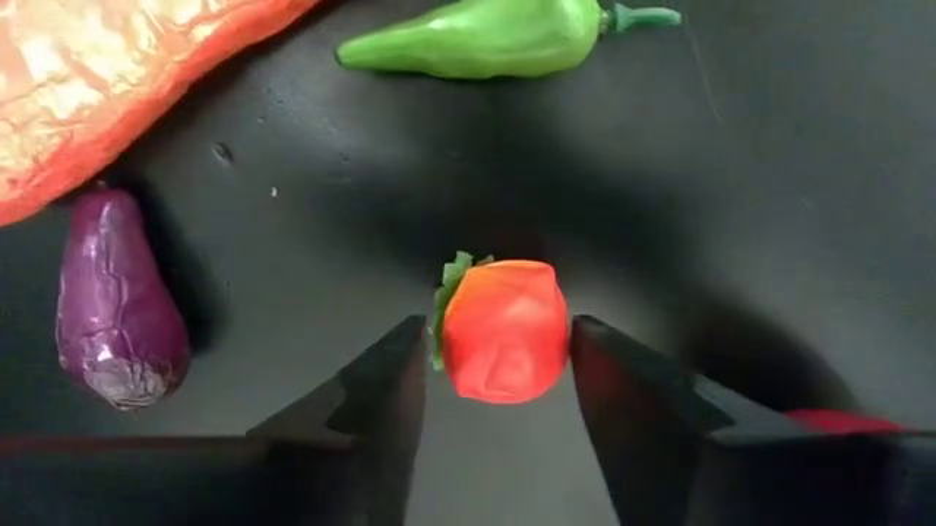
Question: Can you tell how far the green chili is from the camera? A rough figure will do. Use a full sentence.
Answer: Seen from the camera, the green chili lies at a depth of 96 mm.

Question: Find the distance between the purple eggplant and the camera. A rough figure will do. Use a full sentence.
Answer: Relative to the camera, the purple eggplant sits at a depth of 116 mm.

Question: What does the purple eggplant measure lengthwise? A rough figure will do. Use a full sentence.
Answer: The longest side of the purple eggplant is approximately 50 mm.

Question: Next, the distance between the green chili located at <478, 38> and the purple eggplant located at <122, 338>. A rough figure will do. Use a full sentence.
Answer: A string stretched from the green chili located at <478, 38> to the purple eggplant located at <122, 338> would measure 110 mm.

